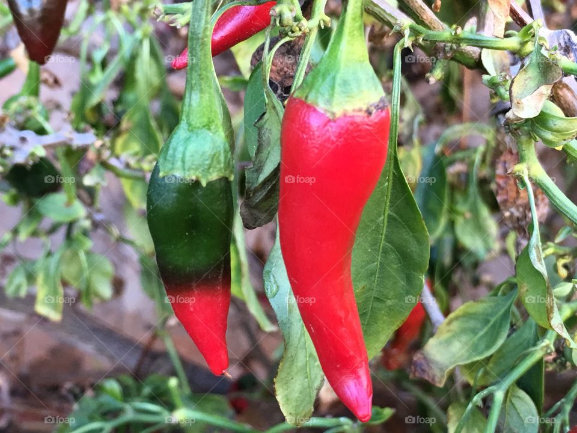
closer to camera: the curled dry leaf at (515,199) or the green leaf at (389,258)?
green leaf

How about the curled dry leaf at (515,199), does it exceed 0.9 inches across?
no

